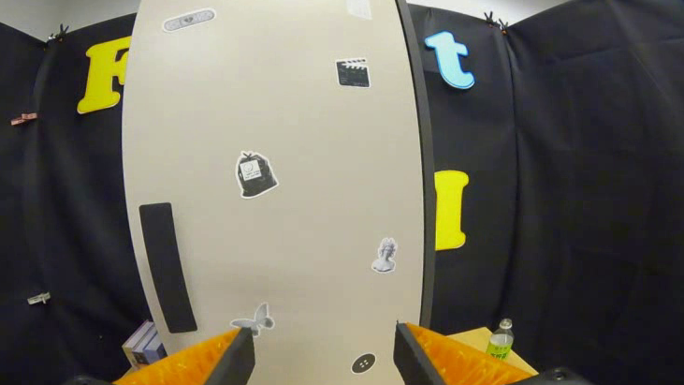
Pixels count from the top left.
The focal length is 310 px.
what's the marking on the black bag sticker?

it has a pale square patch on the front.

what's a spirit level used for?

it's used to check whether a surface is perfectly horizontal or vertical.

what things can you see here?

there's a tall beige panel with stickers and a black strip, some big letters, dark curtains, a bottle, some books and two orange gripper fingers.

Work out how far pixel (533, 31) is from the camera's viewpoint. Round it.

88 centimetres

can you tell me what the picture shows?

a gripper with orange fingers is facing a tall beige door-like panel, with black curtains hanging behind it.

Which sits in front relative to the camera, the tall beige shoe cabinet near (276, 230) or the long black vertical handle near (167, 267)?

the long black vertical handle

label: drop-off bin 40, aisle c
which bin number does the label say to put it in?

it says bin 40.

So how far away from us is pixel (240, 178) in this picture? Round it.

29 centimetres

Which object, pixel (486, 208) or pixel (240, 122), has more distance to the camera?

pixel (486, 208)

